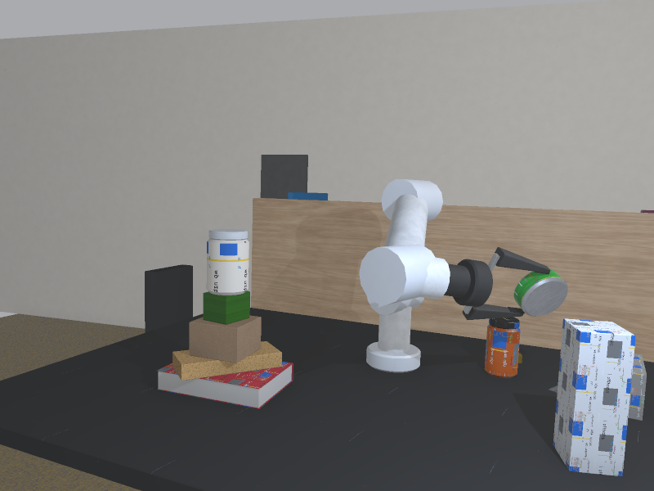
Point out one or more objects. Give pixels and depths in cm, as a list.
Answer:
- jar [227, 262]: 89.4 cm
- box [226, 308]: 89.8 cm

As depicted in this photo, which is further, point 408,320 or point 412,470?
point 408,320

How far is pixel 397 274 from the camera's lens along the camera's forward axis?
2.463 feet

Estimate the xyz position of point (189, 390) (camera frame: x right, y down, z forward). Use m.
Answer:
(-0.241, 0.254, 0.900)

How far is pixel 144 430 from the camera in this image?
2.518 feet

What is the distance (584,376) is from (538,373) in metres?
0.423

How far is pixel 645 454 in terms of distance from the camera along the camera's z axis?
741 mm

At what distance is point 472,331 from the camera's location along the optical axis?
1.472 meters

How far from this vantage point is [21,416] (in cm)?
80.0

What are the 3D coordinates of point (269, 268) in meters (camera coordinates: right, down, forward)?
(-0.193, 0.078, 1.720)

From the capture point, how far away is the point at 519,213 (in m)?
1.397

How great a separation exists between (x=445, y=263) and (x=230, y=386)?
0.415 metres

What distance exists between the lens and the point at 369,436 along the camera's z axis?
0.770 metres

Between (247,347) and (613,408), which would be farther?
(247,347)

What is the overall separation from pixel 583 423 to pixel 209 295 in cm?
61.4

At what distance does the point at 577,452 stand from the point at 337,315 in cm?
99.9

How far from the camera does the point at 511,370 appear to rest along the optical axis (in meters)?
1.031
